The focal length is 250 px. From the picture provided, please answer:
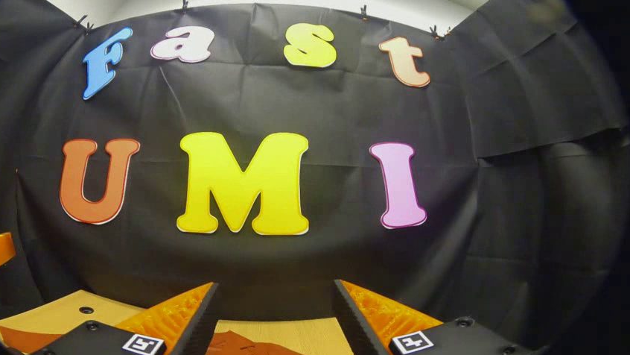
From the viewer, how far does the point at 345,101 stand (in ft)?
2.524

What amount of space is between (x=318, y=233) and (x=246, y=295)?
295mm

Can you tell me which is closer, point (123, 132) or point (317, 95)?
point (123, 132)

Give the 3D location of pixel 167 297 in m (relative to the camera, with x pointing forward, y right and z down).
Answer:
(0.536, -0.433, 0.424)

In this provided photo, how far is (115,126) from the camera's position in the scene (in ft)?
1.670

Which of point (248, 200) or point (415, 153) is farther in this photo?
point (415, 153)

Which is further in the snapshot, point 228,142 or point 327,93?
point 327,93

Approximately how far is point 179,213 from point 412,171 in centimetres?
73.1

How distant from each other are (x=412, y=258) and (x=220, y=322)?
66.7 cm

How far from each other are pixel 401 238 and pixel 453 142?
0.480 meters

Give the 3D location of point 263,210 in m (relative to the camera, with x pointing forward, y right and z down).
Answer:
(0.613, -0.133, 0.100)

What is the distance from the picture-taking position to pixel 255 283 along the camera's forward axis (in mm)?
594

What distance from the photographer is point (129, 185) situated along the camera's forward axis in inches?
20.24

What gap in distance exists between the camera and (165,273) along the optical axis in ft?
1.723

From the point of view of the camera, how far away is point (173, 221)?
548mm

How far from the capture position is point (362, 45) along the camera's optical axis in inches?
33.68

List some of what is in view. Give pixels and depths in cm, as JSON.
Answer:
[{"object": "worktop", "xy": [275, 333], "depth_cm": 55.3}]

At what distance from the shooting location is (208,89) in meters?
0.636
